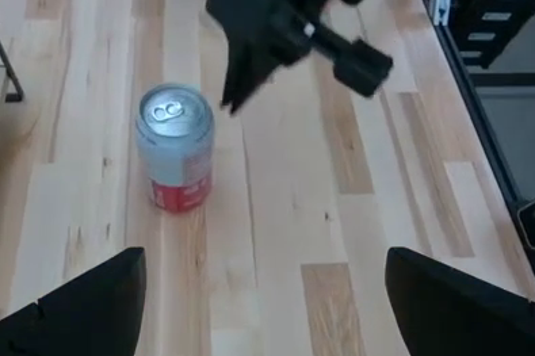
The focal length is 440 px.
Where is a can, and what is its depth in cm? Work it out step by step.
Position in the image: (175, 113)
Endpoints: (138, 148), (211, 148)
Apparent size = 211 - 138 = 73 px
True size: about 5.7 cm
Depth = focal length * true size / apparent size = 440 * 5.7 / 73 = 34.4 cm
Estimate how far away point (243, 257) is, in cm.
41.1
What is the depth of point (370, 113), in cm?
51.6
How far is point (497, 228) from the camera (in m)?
0.452
